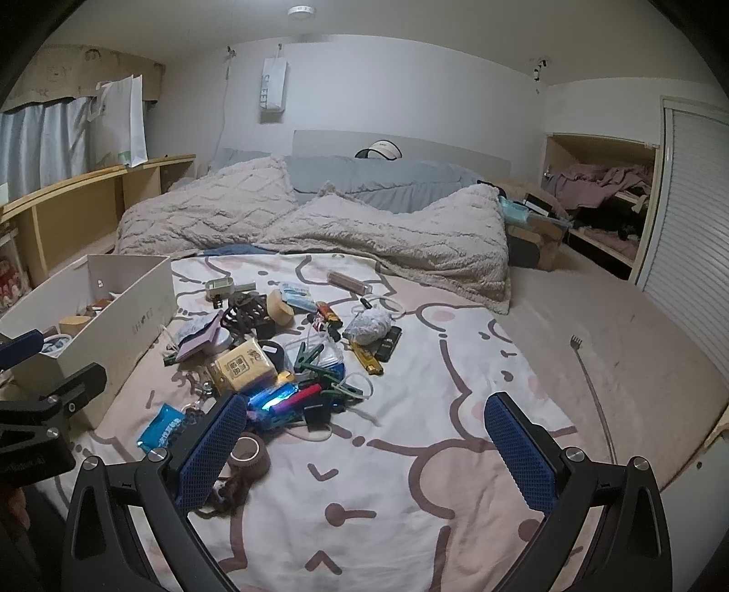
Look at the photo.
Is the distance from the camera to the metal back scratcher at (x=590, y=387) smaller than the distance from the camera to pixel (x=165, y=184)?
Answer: Yes.
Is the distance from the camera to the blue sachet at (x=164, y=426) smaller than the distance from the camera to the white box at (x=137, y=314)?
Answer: Yes.
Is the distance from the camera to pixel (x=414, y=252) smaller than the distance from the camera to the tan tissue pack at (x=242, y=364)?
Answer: No.
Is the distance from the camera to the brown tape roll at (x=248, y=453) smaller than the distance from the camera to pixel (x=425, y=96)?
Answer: Yes.
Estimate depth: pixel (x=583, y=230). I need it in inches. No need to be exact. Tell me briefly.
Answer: The distance from the camera to pixel (x=583, y=230) is 42 inches.
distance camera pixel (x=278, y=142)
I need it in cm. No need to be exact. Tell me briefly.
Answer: Pixel (x=278, y=142) lies at roughly 117 centimetres from the camera.
